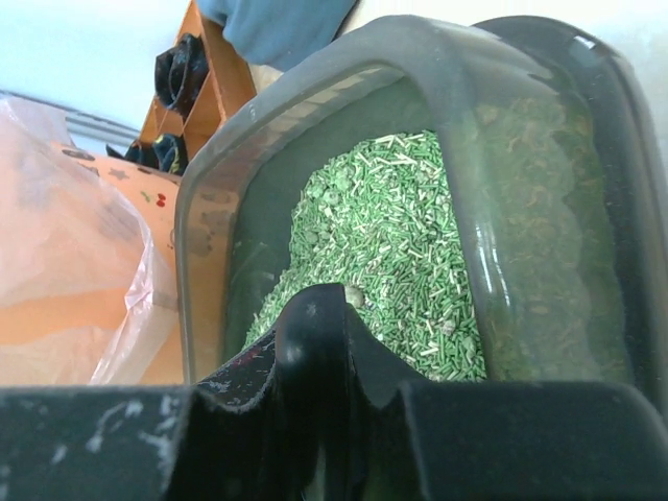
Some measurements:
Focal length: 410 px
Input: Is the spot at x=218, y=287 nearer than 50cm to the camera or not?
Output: Yes.
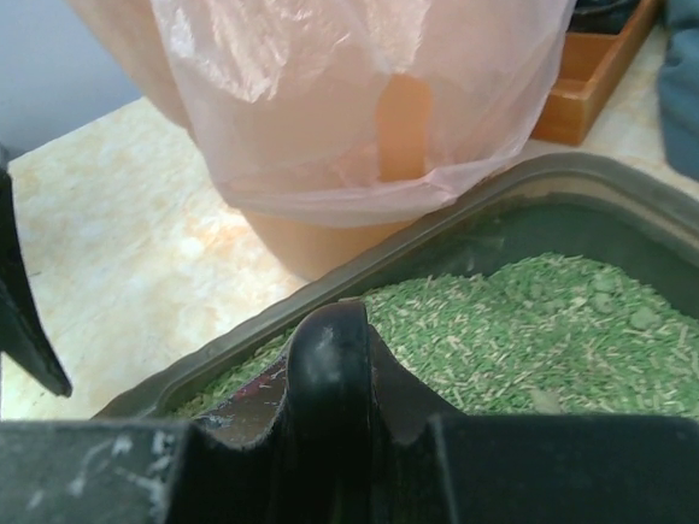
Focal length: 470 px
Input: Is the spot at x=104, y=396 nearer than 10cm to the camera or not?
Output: No.
